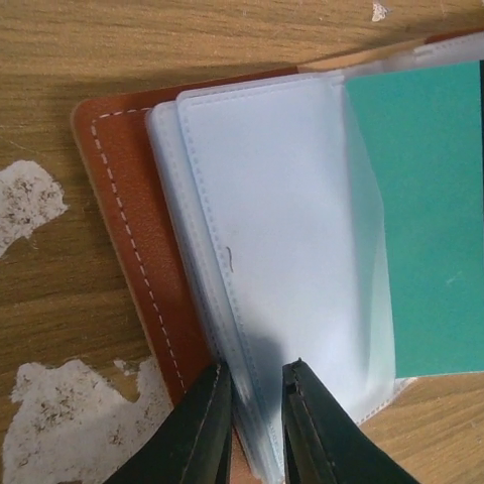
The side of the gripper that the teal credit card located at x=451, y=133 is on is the right.
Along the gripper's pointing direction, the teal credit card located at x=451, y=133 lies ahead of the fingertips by 34 mm.
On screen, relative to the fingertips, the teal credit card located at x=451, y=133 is higher.
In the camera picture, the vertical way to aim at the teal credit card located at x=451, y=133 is up.
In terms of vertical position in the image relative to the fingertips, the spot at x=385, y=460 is further down.
